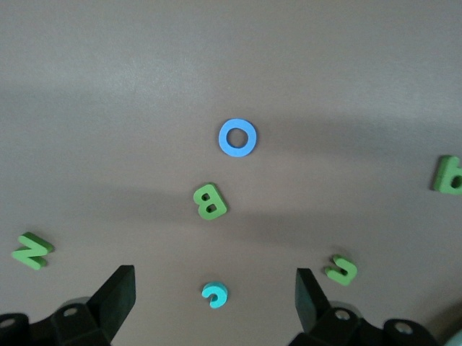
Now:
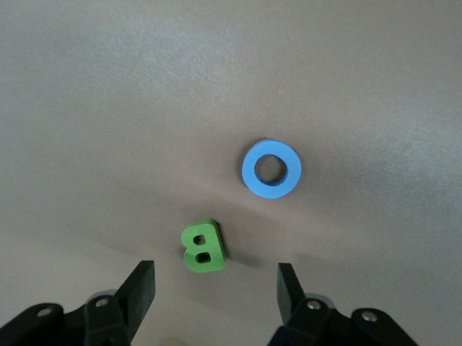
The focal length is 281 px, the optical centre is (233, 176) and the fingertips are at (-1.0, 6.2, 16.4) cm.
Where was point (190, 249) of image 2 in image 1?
[201, 204]
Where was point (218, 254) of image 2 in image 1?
[220, 203]
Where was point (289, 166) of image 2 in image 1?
[247, 132]
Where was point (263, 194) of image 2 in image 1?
[236, 155]
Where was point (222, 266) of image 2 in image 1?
[225, 210]
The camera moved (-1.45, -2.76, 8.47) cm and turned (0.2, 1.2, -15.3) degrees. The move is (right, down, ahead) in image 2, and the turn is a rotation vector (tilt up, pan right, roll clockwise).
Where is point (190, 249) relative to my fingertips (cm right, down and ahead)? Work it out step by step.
Match in image 1: (201, 204)
Lens distortion: small
Without the rotation = (201, 204) rotated by (-0.2, -1.2, 15.3) degrees = (189, 195)
Parallax in y = 195 − 249 = -54 px
Pixels from centre = 195 − 176 = 19 px
Depth = (focal length × move down − pixels from centre × move ahead) / parallax = (281 × (-2.76) − 19 × 8.47) / (-54) = (-775.56 − 160.93) / (-54) = -936.49 / (-54) = 17.3 cm
Right of the camera = (x − centre x) × depth / focal length = (190 − 233) × 17.3 / 281 = -2.6 cm
Down from the camera = (y − centre y) × depth / focal length = (249 − 176) × 17.3 / 281 = 4.5 cm
Offset = (right, down, depth) − fingertips = (-2.6, 4.5, 17.3) − (-1.0, 6.2, 16.4) = (-1.6, -1.7, 0.9) cm
Would closing now pinch that exact spot? maybe
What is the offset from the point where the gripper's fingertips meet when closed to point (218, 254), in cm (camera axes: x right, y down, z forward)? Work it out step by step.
Match in image 1: (220, 203)
Lens distortion: small
Without the rotation = (220, 203) rotated by (-0.2, -1.2, 15.3) degrees = (207, 199)
Parallax in y = 199 − 254 = -55 px
Pixels from centre = 199 − 176 = 23 px
Depth = (focal length × move down − pixels from centre × move ahead) / parallax = (281 × (-2.76) − 23 × 8.47) / (-55) = (-775.56 − 194.81) / (-55) = -970.37 / (-55) = 17.6 cm
Right of the camera = (x − centre x) × depth / focal length = (218 − 233) × 17.6 / 281 = -0.9 cm
Down from the camera = (y − centre y) × depth / focal length = (254 − 176) × 17.6 / 281 = 4.9 cm
Offset = (right, down, depth) − fingertips = (-0.9, 4.9, 17.6) − (-1.0, 6.2, 16.4) = (0.1, -1.3, 1.2) cm
Would closing now pinch that exact spot? maybe
